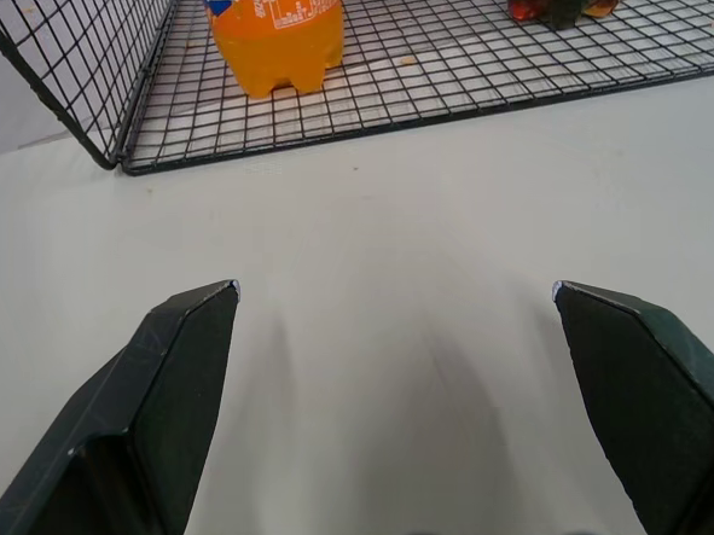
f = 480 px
measured depth of the surface at (419, 85):
229mm
camera-to-surface at (540, 482) distance:
102mm
which nearer the surface at (317, 362) or the surface at (280, 22):
the surface at (317, 362)
true distance the surface at (419, 85) to the surface at (249, 152):
89mm
